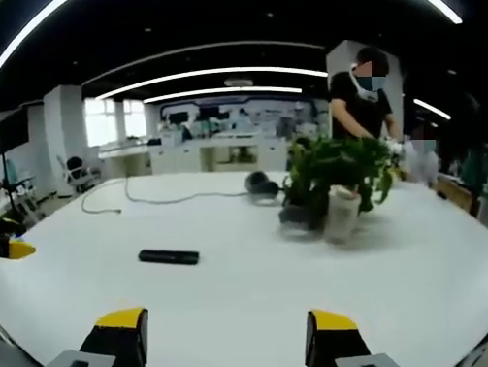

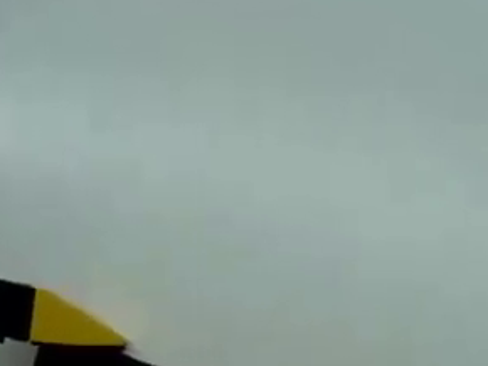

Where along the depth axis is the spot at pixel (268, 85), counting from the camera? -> 0.18 meters
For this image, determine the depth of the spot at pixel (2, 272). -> 0.18 meters
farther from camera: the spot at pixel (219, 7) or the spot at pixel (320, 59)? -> the spot at pixel (219, 7)
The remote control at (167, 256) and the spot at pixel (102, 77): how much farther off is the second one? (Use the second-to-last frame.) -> 2.84 meters
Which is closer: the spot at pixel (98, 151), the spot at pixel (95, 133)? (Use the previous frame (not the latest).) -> the spot at pixel (98, 151)
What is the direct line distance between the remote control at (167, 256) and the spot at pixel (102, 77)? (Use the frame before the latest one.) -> 4.77 meters
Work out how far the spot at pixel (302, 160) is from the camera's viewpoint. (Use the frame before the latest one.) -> 0.55 meters
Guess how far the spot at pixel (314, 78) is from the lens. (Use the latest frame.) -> 0.18 meters
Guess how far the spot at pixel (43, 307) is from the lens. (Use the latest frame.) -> 0.11 meters
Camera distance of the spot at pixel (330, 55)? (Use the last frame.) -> 0.18 meters
